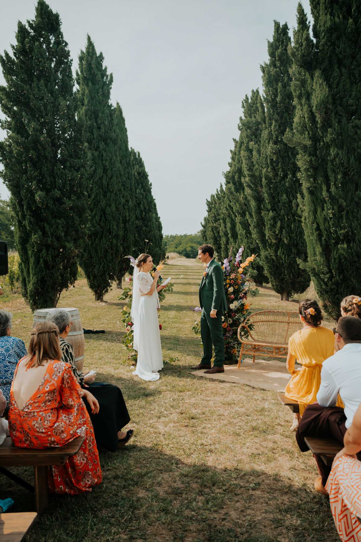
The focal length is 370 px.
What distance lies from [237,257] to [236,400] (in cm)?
305

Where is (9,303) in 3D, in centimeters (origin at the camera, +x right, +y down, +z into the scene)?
(-678, 129, 1490)

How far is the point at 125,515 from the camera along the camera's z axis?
2.89 metres

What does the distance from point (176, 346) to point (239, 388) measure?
3.16 m

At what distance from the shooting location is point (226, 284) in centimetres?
749

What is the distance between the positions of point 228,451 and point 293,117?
13.6m

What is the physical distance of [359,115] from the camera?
8.69 meters

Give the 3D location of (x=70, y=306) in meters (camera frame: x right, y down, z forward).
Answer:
(-4.44, 1.44, 15.09)

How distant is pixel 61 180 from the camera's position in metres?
10.7

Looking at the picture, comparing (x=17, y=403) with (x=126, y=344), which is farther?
(x=126, y=344)

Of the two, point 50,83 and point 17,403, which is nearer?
point 17,403

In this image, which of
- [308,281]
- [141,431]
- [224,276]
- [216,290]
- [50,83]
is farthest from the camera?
[308,281]

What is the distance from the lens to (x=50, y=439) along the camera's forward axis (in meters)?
2.83

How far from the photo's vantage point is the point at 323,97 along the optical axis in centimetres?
869

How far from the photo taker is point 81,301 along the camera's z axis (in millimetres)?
15977

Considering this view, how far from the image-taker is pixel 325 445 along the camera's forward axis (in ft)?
9.11

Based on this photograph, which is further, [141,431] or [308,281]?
[308,281]

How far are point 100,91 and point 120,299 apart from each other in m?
11.2

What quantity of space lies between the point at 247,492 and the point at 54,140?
10.2 metres

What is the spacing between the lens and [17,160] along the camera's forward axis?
401 inches

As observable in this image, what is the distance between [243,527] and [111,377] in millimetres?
4039

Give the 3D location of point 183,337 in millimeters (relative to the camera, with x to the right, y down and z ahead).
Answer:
(71, 1738, 9836)

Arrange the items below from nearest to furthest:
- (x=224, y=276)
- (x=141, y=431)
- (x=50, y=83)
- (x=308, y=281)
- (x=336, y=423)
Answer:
(x=336, y=423) → (x=141, y=431) → (x=224, y=276) → (x=50, y=83) → (x=308, y=281)
